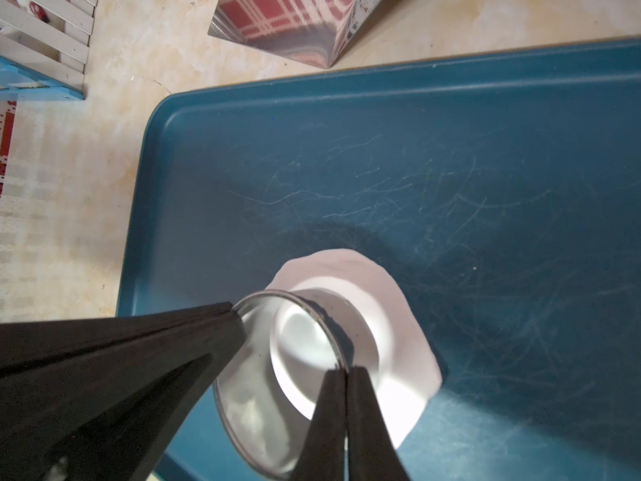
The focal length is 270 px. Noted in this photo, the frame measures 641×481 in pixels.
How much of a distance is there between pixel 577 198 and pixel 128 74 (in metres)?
0.396

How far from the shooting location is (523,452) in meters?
0.108

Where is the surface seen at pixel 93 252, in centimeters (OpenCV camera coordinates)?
(-24.3, 1.2, 31.1)

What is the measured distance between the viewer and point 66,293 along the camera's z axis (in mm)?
334

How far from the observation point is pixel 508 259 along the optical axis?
11.5cm

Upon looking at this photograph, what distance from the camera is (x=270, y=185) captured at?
0.614ft

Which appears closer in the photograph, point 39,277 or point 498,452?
point 498,452

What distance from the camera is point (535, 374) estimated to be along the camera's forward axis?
108mm

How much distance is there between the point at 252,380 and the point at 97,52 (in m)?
0.411

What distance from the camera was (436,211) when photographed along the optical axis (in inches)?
5.20

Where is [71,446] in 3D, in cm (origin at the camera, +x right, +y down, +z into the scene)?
(-8.1, 6.3, 9.6)

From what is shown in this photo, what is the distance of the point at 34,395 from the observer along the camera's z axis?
0.263 ft

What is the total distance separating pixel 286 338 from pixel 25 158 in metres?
0.529

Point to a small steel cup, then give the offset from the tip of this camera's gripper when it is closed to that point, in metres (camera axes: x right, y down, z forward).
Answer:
[243,395], offset (-0.045, 0.020, 0.037)

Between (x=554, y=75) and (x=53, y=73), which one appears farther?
(x=53, y=73)

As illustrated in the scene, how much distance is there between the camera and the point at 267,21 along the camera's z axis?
20.5 cm

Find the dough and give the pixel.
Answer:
(351, 271)

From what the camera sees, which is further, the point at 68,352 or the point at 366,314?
the point at 366,314

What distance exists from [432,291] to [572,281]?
56mm
